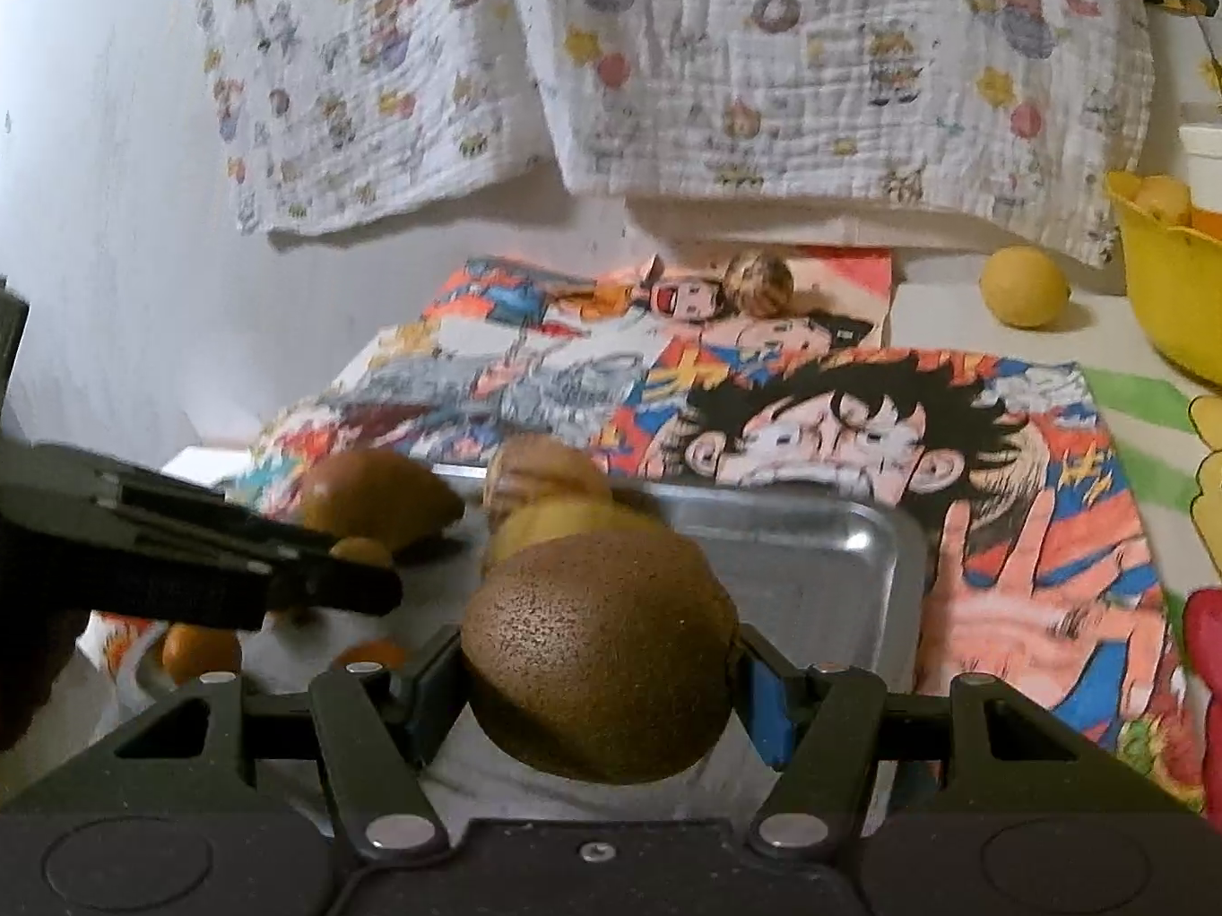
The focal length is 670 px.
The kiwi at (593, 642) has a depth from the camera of 111 mm.
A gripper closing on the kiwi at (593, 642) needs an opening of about 48 mm.
